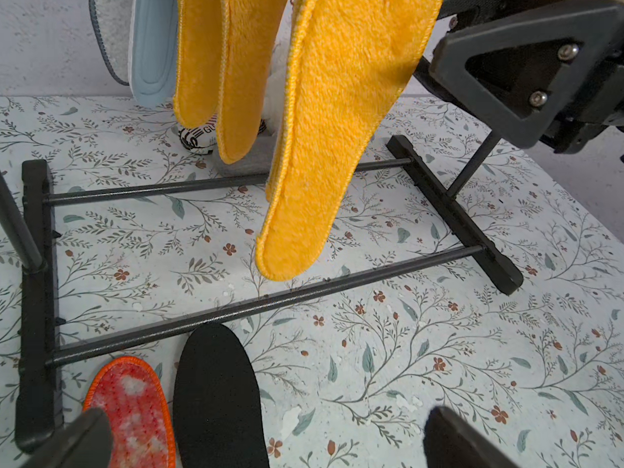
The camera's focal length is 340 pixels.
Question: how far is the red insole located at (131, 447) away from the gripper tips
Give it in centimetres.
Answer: 4.0 centimetres from the fingertips.

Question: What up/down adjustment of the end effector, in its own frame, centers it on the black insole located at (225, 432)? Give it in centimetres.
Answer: It's 18.4 centimetres down.

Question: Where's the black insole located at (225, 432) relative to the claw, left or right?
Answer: Looks like left.

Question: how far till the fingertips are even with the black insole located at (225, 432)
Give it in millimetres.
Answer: Something like 123 millimetres.

